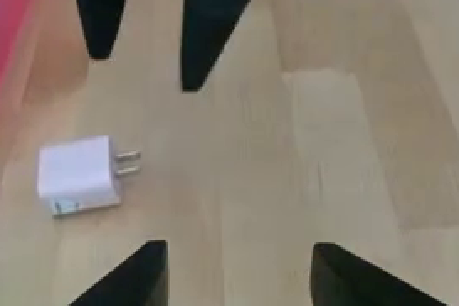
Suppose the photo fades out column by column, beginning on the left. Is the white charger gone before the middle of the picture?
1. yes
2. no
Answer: 1.
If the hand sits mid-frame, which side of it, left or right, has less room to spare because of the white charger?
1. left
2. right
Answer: 1.
